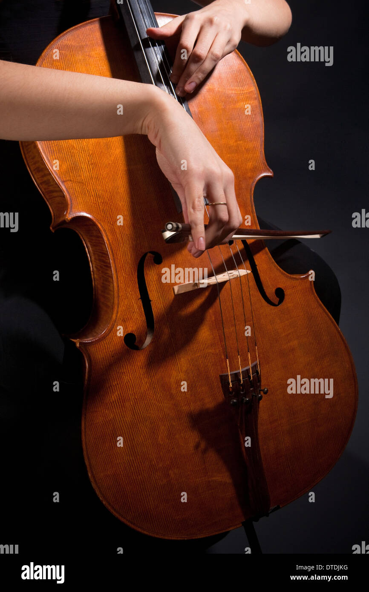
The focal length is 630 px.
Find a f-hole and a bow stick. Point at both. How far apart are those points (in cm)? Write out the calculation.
F-hole: pixel (144, 303), depth: about 84.6 cm
Bow stick: pixel (240, 234), depth: about 91.5 cm
Offset across the image: about 16.7 cm
Depth offset = 91.5 - 84.6 = 6.9 cm
Total distance = sqrt(offset across the image^2 + depth offset^2) = sqrt(16.7^2 + 6.9^2) = 18.1 cm
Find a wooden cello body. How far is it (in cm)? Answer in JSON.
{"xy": [182, 359], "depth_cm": 84.4}
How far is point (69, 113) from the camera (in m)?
0.776
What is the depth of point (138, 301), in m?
0.844
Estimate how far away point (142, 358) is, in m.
0.825
